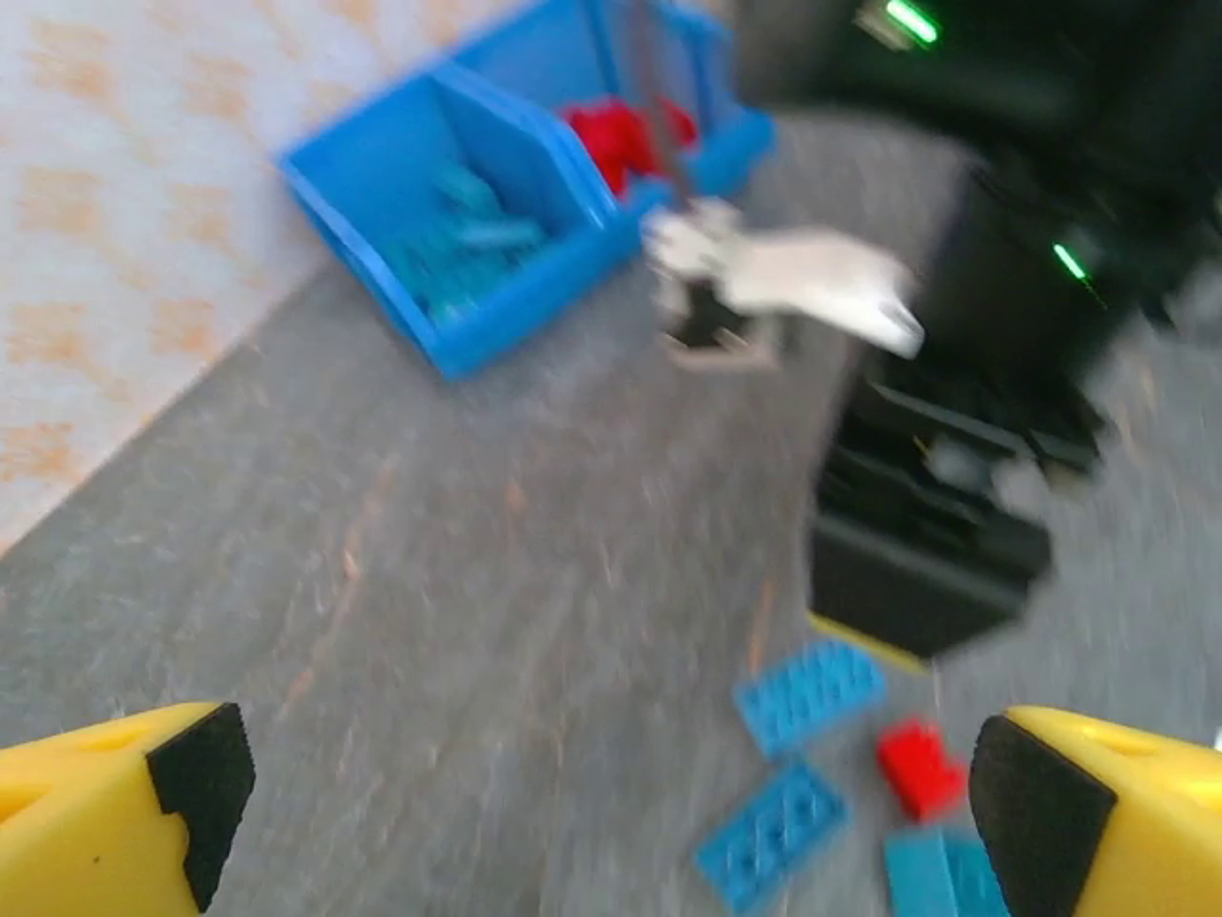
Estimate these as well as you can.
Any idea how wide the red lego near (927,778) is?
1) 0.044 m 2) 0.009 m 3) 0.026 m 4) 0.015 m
3) 0.026 m
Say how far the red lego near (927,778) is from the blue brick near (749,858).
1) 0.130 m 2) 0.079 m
2) 0.079 m
